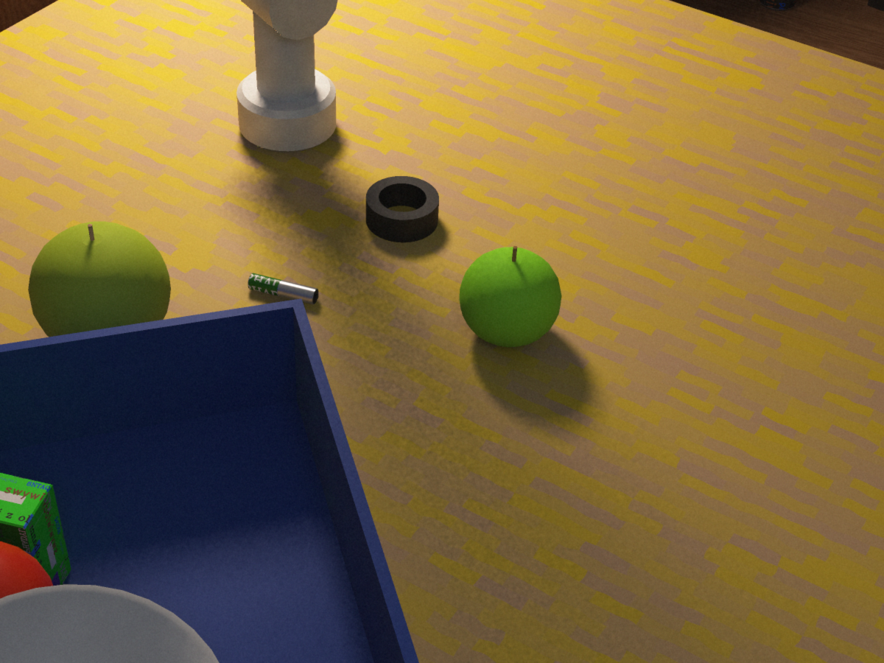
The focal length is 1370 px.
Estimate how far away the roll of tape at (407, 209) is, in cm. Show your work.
Physical span ~ 4.8 cm
Edges: (365, 209), (438, 209)
Span in the image = 438 - 365 = 73 px
Distance from the camera = focal length * physical span / span in the image = 1370 * 4.8 / 73 = 90.1 cm
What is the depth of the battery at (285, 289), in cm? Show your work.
Physical span ~ 4.6 cm
Edges: (248, 280), (317, 297)
Span in the image = sqrt((317 - 248)**2 + (297 - 280)**2) = 71 px
Distance from the camera = focal length * physical span / span in the image = 1370 * 4.6 / 71 = 88.8 cm
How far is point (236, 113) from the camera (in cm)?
101.8
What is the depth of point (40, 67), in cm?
105.4
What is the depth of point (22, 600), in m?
0.594
